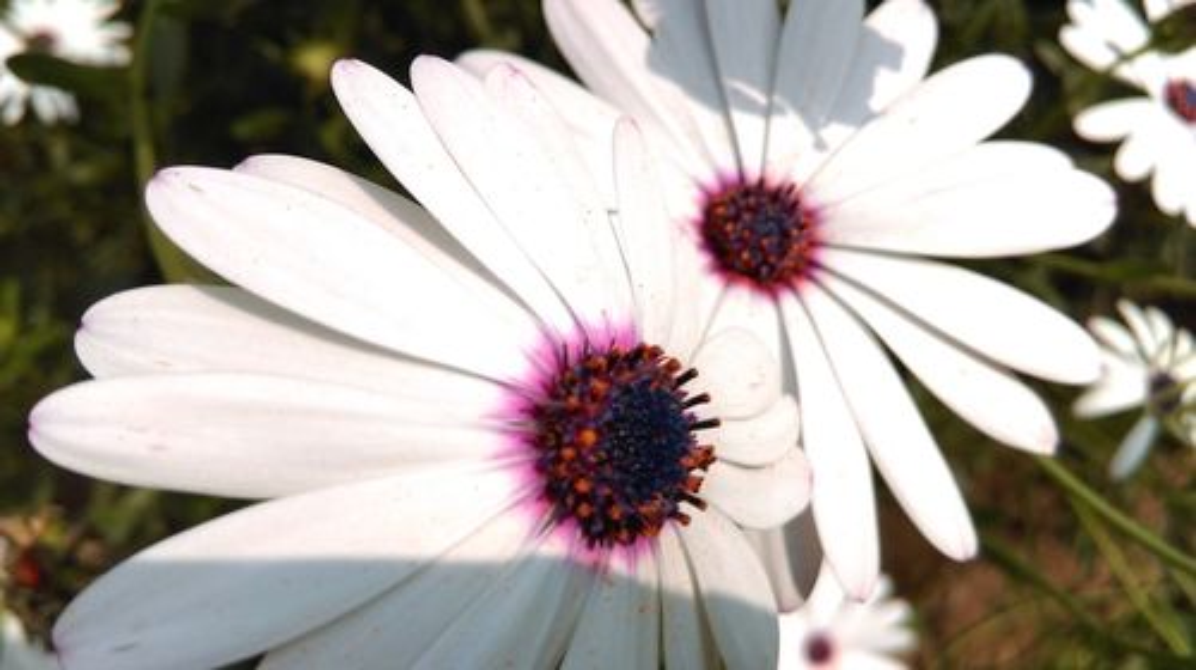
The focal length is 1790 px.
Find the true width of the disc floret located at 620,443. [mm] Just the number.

14

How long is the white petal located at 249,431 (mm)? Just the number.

28

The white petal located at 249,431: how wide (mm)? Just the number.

7

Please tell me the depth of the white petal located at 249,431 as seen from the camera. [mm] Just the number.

107

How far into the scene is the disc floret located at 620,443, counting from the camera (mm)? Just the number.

125

